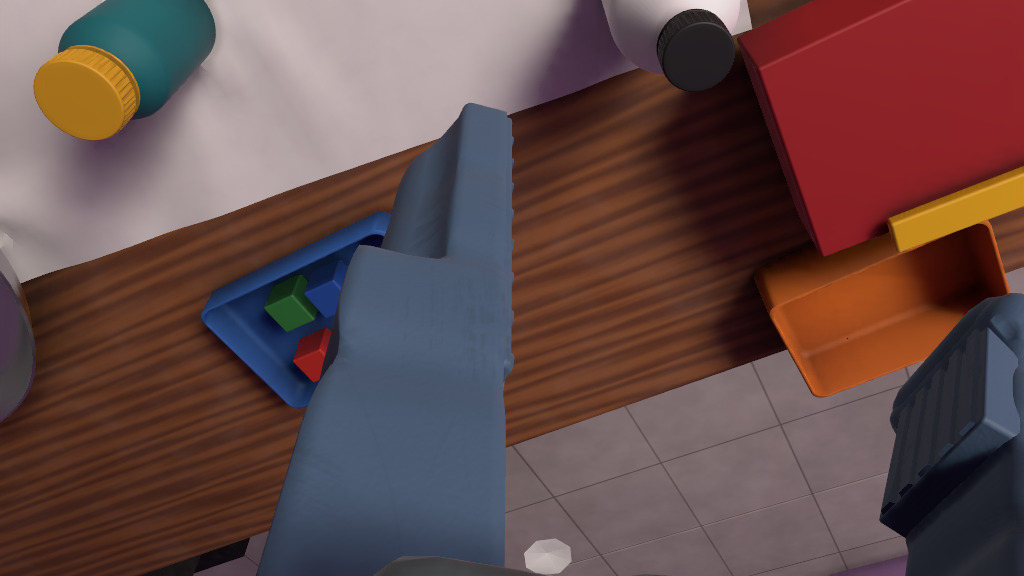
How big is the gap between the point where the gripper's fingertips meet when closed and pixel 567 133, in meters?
0.363

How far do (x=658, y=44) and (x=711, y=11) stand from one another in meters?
0.032

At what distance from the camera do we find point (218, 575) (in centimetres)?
219.0

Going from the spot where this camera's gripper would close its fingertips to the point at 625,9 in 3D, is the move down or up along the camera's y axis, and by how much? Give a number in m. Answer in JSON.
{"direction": "up", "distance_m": 0.116}

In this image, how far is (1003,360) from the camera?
0.413 ft

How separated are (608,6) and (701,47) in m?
0.077

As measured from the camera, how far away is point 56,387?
2.138 feet

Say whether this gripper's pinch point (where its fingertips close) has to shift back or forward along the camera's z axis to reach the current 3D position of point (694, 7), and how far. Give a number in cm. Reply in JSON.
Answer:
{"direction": "forward", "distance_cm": 19.1}

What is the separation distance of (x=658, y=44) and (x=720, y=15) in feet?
0.127

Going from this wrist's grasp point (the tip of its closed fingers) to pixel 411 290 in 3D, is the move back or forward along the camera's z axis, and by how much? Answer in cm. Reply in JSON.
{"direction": "back", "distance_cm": 6.1}

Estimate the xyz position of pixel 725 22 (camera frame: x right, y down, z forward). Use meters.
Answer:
(0.103, -0.128, 0.358)

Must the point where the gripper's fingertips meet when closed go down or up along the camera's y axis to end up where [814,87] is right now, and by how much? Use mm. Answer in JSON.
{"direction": "up", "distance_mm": 88}

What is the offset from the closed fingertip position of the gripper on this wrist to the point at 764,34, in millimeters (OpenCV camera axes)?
(146, -122, 270)

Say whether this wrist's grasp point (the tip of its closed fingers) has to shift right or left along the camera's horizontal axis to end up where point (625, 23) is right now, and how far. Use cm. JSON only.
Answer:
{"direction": "right", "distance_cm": 6.0}

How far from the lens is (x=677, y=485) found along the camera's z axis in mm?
1919

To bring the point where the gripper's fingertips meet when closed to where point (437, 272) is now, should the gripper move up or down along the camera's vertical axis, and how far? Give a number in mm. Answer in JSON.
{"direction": "down", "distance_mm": 19}

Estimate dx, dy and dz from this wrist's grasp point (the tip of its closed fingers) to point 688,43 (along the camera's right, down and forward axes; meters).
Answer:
(0.080, -0.085, 0.172)

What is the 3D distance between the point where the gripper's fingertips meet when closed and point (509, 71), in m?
0.344

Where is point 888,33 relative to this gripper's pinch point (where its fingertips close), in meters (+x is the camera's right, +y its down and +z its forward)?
(0.198, -0.111, 0.234)

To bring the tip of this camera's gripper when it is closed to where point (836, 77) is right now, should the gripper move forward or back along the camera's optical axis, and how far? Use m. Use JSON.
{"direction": "forward", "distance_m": 0.249}
